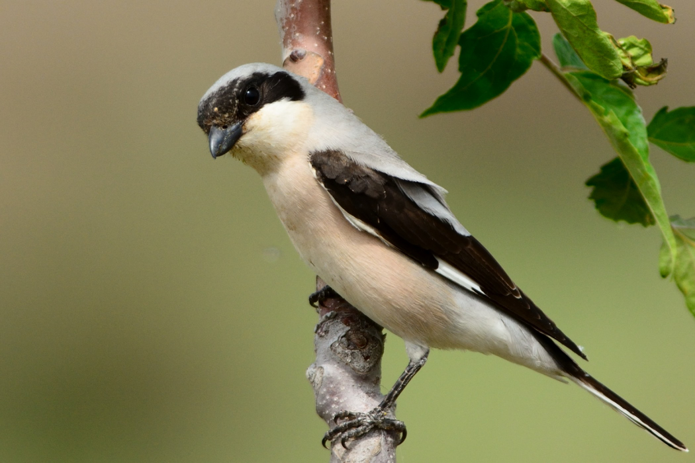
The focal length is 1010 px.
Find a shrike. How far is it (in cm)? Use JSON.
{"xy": [381, 237], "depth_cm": 32.2}
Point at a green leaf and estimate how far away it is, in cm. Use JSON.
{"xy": [626, 143], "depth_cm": 27.1}
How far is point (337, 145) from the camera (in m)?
0.329
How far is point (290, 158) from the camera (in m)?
0.327
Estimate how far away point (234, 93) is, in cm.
31.8
